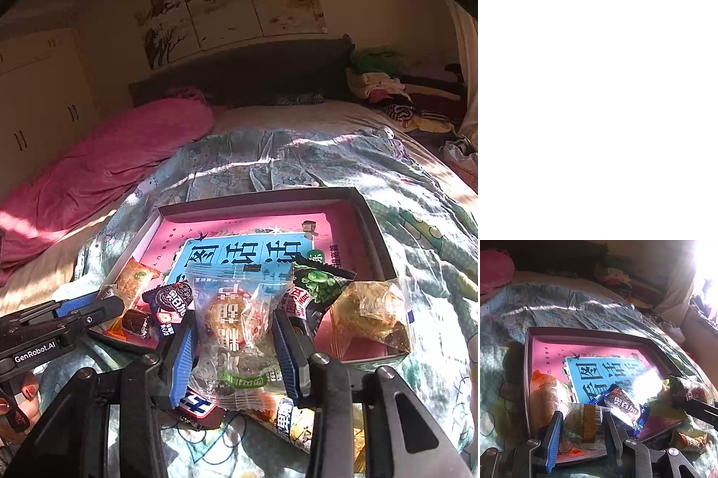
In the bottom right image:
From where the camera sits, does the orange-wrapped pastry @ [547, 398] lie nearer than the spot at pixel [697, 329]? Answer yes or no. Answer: yes
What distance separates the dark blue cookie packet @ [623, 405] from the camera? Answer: about 0.166 m
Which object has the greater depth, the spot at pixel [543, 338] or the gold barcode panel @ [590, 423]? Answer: the spot at pixel [543, 338]
